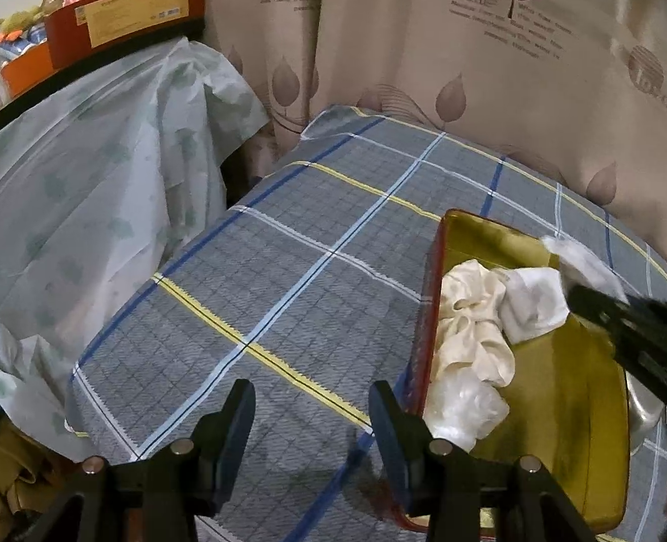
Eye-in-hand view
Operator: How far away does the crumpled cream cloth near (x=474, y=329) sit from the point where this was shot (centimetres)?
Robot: 19.2 centimetres
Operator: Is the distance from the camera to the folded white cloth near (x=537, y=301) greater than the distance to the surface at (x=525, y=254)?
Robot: no
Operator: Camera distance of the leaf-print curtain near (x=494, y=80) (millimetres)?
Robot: 366 millimetres
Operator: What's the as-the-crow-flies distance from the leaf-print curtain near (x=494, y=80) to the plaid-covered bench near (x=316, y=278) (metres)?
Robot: 0.417 metres
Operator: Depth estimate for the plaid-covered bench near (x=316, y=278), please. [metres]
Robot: 0.250 metres
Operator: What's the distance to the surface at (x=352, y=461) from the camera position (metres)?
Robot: 0.160 metres
